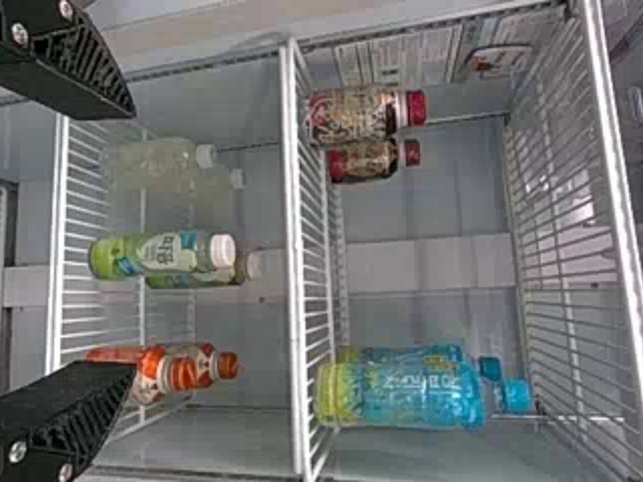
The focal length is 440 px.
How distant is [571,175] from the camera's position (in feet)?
1.595

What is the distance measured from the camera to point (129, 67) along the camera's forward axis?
0.503 metres

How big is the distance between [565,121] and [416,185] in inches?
11.57

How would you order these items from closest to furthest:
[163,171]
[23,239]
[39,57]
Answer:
[39,57], [163,171], [23,239]

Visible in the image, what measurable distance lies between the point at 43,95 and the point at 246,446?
498mm

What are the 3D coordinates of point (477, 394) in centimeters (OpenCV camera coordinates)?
(14.7, 14.6, 42.3)

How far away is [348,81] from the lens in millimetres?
575

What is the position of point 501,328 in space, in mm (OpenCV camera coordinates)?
(283, 139, 711)

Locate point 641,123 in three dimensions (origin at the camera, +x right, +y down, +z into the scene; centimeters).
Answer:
(28.4, -10.5, 40.5)

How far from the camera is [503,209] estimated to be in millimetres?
730

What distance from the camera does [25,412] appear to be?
0.114m

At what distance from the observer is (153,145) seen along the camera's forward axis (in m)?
0.550

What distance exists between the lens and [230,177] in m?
0.654

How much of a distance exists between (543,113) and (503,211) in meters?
0.214

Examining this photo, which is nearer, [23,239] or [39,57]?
[39,57]

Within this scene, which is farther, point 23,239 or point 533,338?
point 23,239

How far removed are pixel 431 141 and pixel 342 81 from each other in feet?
0.821

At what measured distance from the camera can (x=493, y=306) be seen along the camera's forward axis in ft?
2.347

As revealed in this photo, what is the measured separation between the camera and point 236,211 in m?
0.802

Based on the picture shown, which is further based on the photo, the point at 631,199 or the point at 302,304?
the point at 631,199

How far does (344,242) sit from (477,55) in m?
0.354

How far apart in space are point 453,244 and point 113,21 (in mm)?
567

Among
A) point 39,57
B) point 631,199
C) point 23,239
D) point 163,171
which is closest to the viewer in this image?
point 39,57
